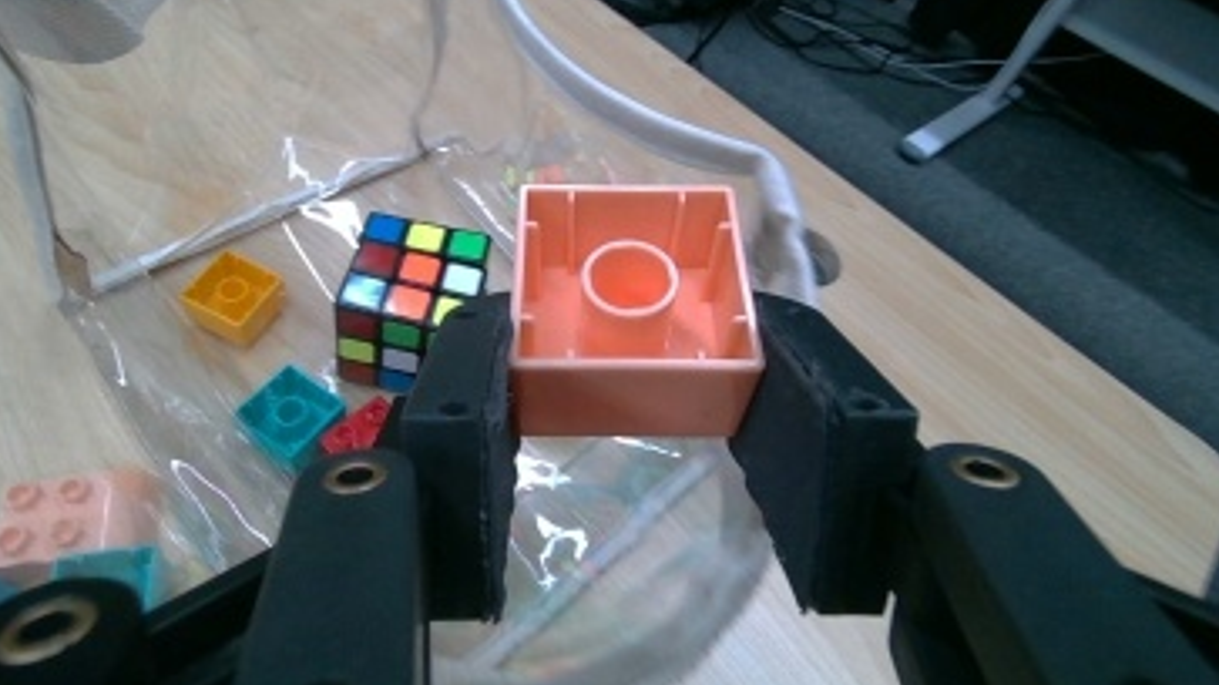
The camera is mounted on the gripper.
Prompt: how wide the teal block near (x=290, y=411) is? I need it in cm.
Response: About 3.4 centimetres, judging by the image.

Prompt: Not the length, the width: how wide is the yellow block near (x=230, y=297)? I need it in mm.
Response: Somewhere near 39 millimetres.

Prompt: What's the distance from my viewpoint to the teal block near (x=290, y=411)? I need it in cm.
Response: Looks like 29.8 centimetres.

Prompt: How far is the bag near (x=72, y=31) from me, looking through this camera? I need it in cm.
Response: It's roughly 20.5 centimetres from the lens.

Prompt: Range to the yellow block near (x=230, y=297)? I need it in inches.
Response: The yellow block near (x=230, y=297) sits about 13.0 inches away.

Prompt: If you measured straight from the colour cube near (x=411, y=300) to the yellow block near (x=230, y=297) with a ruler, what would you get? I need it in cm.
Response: Estimated: 9.6 centimetres.

